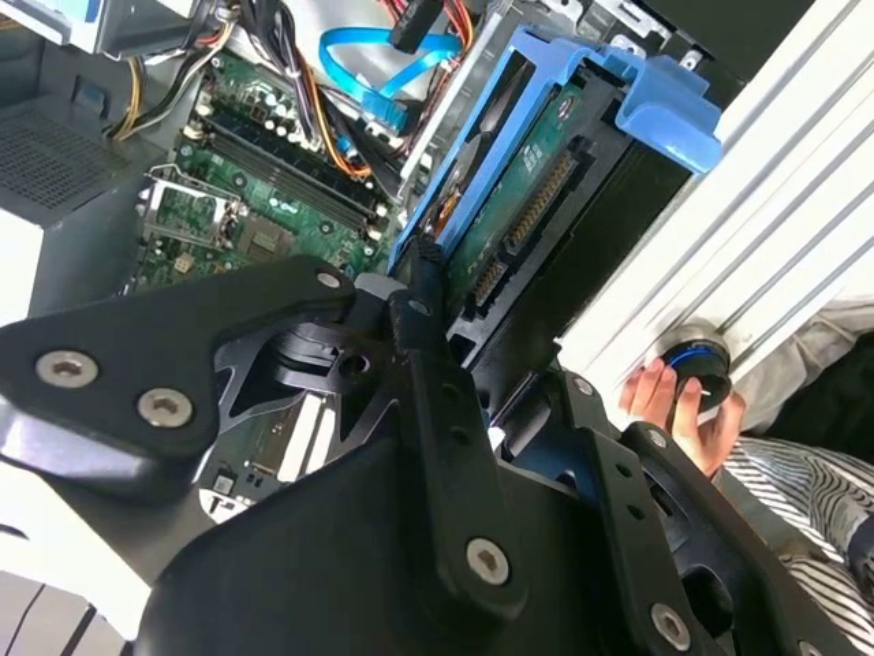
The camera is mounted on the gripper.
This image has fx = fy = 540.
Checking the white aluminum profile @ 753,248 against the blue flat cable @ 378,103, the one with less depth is the blue flat cable.
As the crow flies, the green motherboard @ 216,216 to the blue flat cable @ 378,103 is 10.1 inches.
